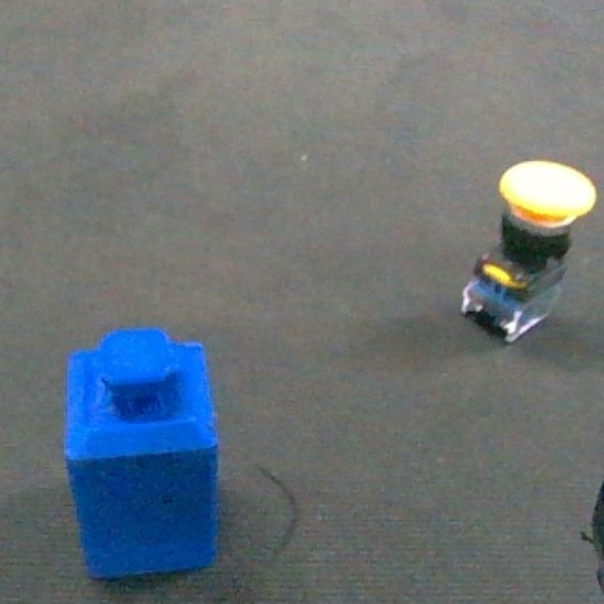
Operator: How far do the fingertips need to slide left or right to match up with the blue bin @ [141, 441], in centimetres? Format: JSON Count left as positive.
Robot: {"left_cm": 3.1}
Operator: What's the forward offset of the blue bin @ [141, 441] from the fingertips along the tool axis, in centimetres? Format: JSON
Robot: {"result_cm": 10.1}
